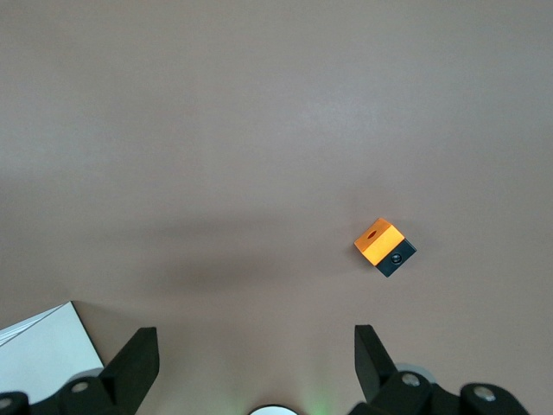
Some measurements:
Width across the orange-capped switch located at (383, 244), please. 8.8 centimeters
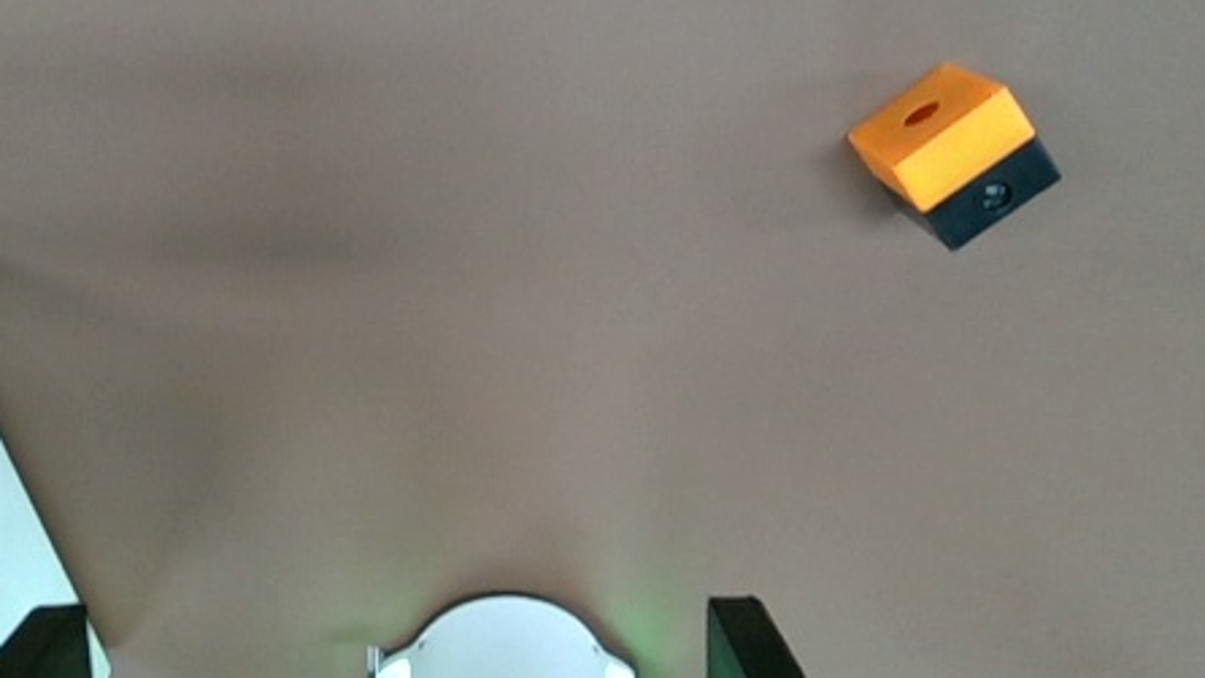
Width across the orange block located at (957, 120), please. 7.8 centimeters
